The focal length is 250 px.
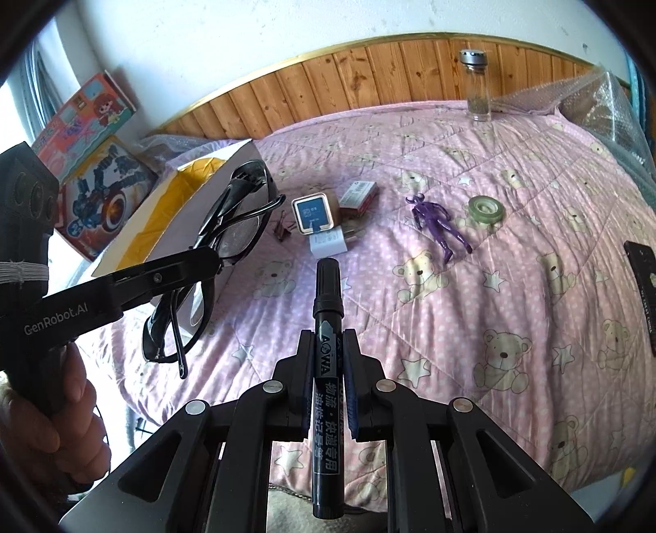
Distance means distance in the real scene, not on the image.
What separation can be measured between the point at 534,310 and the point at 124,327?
0.621 metres

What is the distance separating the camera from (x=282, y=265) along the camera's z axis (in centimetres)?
33.0

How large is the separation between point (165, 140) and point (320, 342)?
1.051 metres

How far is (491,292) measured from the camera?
212 mm

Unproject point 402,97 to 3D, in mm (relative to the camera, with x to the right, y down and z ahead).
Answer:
(218, -490, 562)

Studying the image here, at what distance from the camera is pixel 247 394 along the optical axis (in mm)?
73

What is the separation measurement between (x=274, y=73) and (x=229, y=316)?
27.65 inches

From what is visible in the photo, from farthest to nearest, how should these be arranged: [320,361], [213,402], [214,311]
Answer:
[214,311], [213,402], [320,361]

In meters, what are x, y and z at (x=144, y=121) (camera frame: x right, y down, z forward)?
(-0.794, -0.659, 0.748)

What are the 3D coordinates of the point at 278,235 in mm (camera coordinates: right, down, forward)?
(-68, -53, 368)

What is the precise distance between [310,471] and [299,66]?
0.848 metres

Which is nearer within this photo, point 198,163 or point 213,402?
point 213,402

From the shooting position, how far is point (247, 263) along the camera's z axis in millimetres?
356

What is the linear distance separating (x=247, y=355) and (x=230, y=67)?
2.717 ft

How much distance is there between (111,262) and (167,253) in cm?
22.5

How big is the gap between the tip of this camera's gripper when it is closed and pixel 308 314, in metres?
0.142

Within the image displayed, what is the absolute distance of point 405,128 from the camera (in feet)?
1.639

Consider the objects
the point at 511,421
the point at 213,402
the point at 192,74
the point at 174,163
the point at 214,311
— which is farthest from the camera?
the point at 174,163

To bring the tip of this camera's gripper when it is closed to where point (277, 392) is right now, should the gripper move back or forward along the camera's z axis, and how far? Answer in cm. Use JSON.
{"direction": "back", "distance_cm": 5.4}

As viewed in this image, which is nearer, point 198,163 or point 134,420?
point 134,420

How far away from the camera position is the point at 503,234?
247mm

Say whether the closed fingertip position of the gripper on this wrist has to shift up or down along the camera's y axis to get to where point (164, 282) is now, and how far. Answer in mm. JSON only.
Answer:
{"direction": "up", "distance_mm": 31}

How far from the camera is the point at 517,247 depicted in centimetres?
22.9

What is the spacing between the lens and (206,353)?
273 millimetres

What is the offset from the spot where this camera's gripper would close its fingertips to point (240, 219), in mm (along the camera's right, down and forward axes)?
(-49, -66, 7)

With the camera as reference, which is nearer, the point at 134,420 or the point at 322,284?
the point at 322,284

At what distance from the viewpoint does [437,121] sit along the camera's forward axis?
1.606ft
